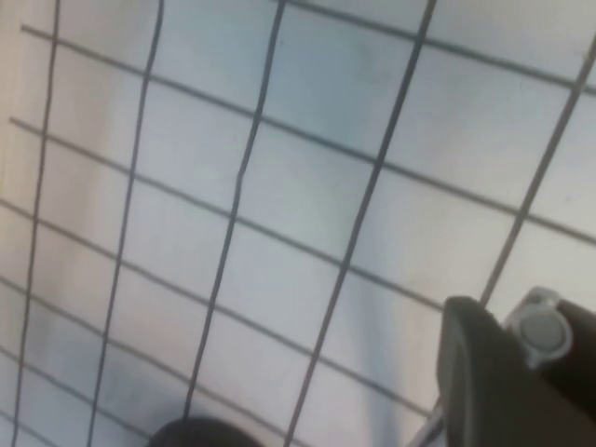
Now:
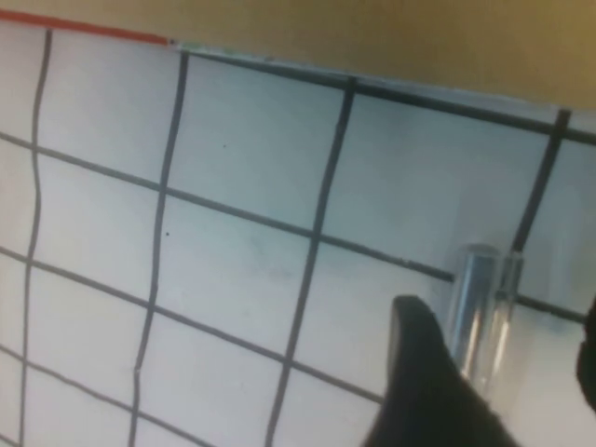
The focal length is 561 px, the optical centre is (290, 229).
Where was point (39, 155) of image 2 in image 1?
out of view
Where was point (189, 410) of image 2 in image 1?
[283, 211]
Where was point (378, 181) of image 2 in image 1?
out of view
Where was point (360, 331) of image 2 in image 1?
[451, 128]
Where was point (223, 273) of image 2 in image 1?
[329, 80]
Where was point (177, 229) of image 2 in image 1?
[289, 40]
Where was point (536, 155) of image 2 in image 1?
out of view
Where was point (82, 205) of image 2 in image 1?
[201, 20]
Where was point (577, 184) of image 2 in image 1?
out of view
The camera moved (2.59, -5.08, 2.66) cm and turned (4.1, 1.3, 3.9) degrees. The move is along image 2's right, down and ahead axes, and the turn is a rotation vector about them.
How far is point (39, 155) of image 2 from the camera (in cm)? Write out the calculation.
Same point in image 1: out of view, so can't triangulate
Estimated depth ≈ 18.4 cm
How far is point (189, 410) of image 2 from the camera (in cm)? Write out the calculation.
Same point in image 1: (283, 211)
Lens distortion: small
Corrected for the turn = (283, 211) rotated by (-4.1, -1.3, -3.9) degrees = (270, 252)
Shift in y = 252 - 410 = -158 px
Pixels from centre = 252 - 229 = 23 px
Depth = (focal length * move down - pixels from centre * move ahead) / shift = (561 * (-5.08) - 23 * 2.66) / (-158) = (-2849.88 - 61.18) / (-158) = -2911.06 / (-158) = 18.4 cm
